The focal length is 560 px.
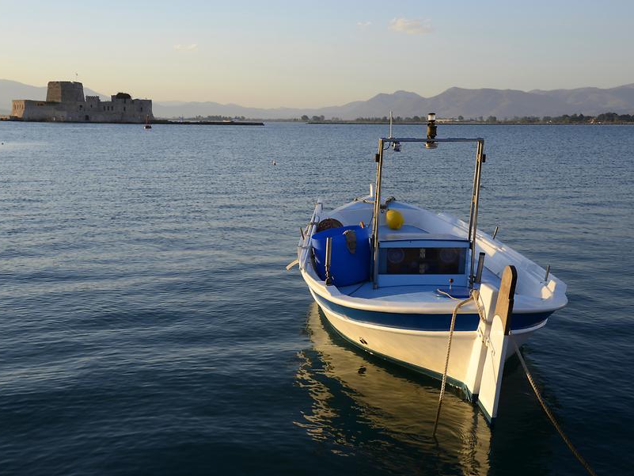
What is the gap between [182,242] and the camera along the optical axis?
25565 millimetres

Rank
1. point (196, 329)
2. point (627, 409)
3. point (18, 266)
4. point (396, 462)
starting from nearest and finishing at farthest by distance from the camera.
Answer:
point (396, 462)
point (627, 409)
point (196, 329)
point (18, 266)

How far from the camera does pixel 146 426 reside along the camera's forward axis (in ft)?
34.6

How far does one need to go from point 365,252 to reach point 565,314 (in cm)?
701

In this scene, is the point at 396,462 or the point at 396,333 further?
the point at 396,333

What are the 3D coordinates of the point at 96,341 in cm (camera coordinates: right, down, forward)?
(-571, 268, 1429)

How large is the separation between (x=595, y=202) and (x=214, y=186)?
1127 inches

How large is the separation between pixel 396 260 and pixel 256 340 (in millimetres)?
4324

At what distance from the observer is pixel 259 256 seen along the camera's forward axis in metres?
23.5

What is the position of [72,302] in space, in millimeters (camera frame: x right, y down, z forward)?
(-7592, 2014, 17132)

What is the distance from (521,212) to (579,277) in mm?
13719

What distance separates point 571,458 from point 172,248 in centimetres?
1856

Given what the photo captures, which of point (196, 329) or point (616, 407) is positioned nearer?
point (616, 407)

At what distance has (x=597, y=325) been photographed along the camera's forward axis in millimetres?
15958

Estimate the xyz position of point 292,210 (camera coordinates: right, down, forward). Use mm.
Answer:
(-1547, -1743, 34947)

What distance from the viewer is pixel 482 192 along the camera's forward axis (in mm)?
42827

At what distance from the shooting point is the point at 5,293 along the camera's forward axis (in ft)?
58.8

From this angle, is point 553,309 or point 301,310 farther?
point 301,310

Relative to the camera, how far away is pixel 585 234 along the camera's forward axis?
2740 cm

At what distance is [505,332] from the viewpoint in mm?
9811

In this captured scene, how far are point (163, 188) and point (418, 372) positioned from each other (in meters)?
36.2

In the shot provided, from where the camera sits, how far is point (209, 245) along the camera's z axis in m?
25.2

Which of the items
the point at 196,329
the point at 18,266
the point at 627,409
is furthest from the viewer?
the point at 18,266
